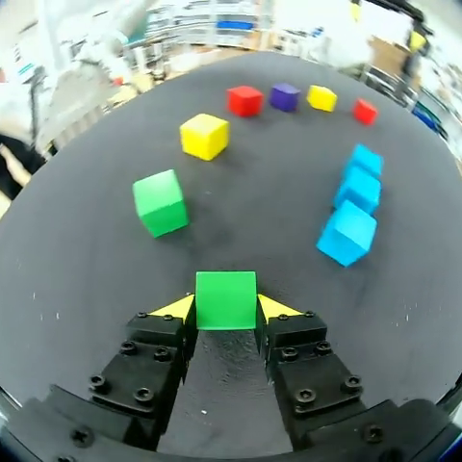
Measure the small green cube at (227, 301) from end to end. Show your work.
True span ≈ 3.0 cm
Opposite edges: (195, 301), (256, 301)
Apparent span = 256 - 195 = 61 px
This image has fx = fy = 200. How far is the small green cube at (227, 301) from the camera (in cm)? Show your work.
Depth = focal length * true span / apparent span = 200 * 3.0 / 61 = 9.8 cm
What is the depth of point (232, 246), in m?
0.140
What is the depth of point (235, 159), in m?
0.184
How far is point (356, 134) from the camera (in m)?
0.230
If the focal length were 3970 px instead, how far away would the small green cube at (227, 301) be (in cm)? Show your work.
Depth = focal length * true span / apparent span = 3970 * 3.0 / 61 = 195.2 cm
